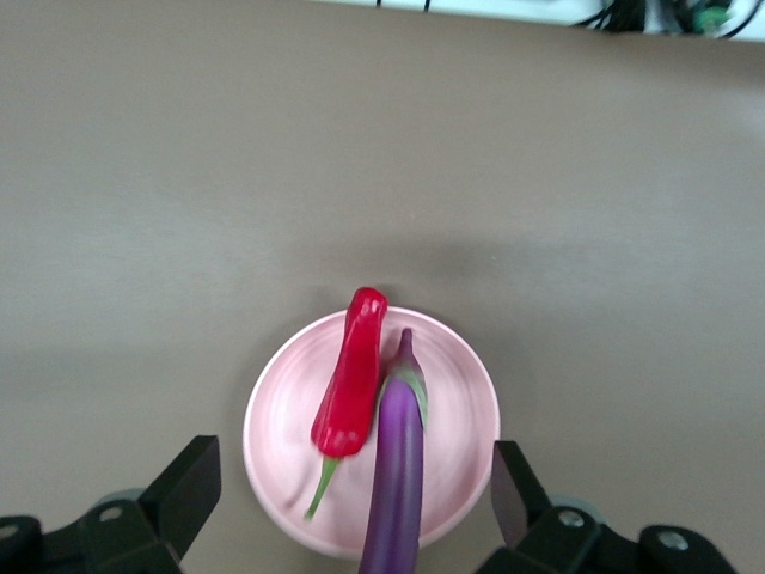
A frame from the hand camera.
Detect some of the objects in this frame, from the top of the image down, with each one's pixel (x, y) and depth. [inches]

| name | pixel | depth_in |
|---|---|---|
| red chili pepper | [341, 426] | 13.4 |
| pink plate | [282, 464] | 14.4 |
| purple eggplant | [391, 544] | 12.9 |

